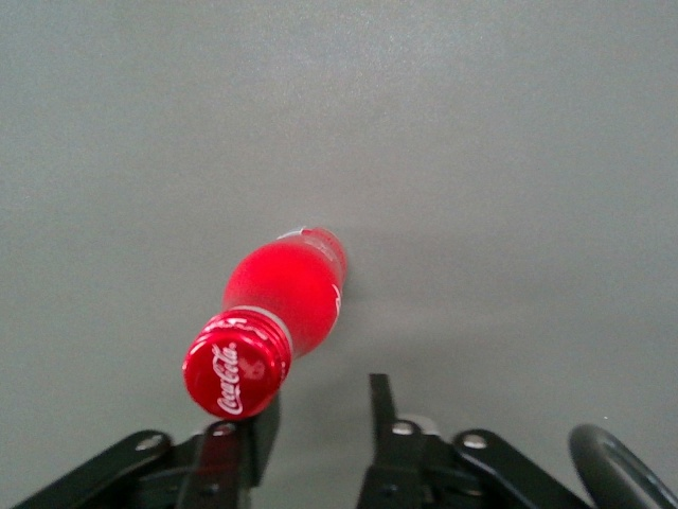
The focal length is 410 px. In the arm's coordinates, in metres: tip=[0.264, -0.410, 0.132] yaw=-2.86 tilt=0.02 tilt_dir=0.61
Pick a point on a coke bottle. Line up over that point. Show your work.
Coke bottle: pixel (279, 318)
Spot straight below the gripper: (334, 302)
Error right in the image ≈ -0.009 m
Error up in the image ≈ 0.037 m (as if seen from straight overhead; perspective puts the point's pixel below the landing spot)
Image right, in the arm's axes = (cos(yaw), sin(yaw)) = (cos(-2.86), sin(-2.86)) = (-0.961, -0.278)
Image up, in the arm's axes = (-sin(yaw), cos(yaw)) = (0.278, -0.961)
Move = error right · image right + error up · image up = -0.009 · (-0.961, -0.278) + 0.037 · (0.278, -0.961) = (0.019, -0.033) m
New position = tip + move = (0.264, -0.410) + (0.019, -0.033) = (0.283, -0.443) m
Distance to move = √(0.019² + (-0.033)²) = 0.038 m
Already lined up (within 0.02 m)? 0.038 ≥ 0.02, so no
